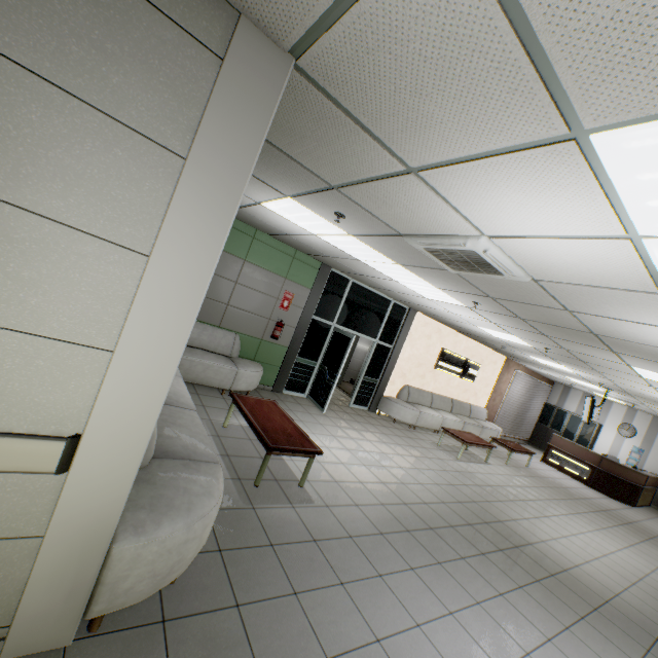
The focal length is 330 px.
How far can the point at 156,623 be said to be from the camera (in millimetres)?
2037

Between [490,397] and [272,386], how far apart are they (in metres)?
9.58

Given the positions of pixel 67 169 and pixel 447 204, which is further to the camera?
pixel 447 204

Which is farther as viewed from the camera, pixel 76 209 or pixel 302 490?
pixel 302 490

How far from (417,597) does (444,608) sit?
27 cm

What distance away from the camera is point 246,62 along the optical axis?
155cm

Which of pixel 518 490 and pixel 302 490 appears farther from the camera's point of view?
pixel 518 490

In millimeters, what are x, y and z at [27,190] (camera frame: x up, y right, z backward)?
(543, -1185, -1292)

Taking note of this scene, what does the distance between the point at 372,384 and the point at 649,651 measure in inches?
265

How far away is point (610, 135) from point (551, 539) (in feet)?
22.3

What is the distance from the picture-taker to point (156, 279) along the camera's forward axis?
61.9 inches

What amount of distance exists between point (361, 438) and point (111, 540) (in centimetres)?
573

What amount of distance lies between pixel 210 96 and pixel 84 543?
2.29 metres

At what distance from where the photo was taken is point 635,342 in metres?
4.18

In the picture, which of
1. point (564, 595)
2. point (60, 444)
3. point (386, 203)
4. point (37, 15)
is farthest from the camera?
point (564, 595)

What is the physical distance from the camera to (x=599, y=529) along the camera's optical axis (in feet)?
23.9

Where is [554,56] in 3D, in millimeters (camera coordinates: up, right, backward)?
(949, 784, -1144)

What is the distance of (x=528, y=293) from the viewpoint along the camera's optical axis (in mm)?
3893

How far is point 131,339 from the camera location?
5.18 feet

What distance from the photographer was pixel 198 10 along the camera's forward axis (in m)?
1.44

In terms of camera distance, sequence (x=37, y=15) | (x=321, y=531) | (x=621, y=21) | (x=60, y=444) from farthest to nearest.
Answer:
(x=321, y=531) → (x=60, y=444) → (x=37, y=15) → (x=621, y=21)

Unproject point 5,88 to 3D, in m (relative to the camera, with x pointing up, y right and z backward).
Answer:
(0.88, -1.18, -1.20)

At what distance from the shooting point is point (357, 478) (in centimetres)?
509
